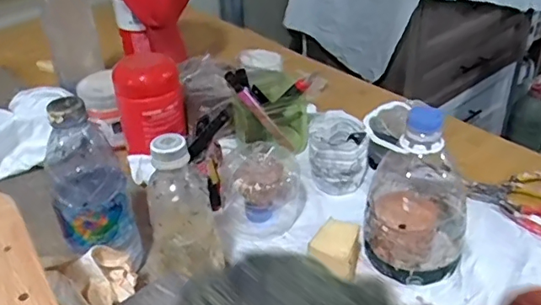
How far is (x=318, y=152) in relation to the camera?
622 millimetres

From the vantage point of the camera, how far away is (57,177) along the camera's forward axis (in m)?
0.458

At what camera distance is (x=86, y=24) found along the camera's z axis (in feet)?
2.413

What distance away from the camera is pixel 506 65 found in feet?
5.607

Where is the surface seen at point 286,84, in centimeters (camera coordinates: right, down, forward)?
(2.3, -9.6, 75.6)

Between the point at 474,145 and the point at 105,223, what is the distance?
1.658 ft

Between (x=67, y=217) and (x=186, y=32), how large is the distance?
0.673 m

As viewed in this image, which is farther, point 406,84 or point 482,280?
point 406,84

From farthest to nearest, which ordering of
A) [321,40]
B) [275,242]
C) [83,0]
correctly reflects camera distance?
[321,40]
[83,0]
[275,242]

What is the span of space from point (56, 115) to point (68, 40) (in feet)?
1.077

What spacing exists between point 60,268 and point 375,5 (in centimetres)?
102.1

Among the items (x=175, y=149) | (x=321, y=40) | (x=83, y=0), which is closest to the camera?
(x=175, y=149)

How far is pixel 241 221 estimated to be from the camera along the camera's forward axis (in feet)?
2.044

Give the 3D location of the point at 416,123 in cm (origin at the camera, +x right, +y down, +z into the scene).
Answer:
(12.9, -2.6, 46.9)

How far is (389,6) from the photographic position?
4.085 ft

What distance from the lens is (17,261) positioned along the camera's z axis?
0.327 metres

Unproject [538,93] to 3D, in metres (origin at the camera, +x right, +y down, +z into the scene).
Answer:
(0.964, -0.213, 1.910)

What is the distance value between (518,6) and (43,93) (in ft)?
4.349

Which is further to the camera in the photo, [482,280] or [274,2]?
[274,2]

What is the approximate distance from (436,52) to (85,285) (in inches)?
46.69

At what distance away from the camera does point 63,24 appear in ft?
2.355

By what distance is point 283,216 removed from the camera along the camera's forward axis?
0.614 metres
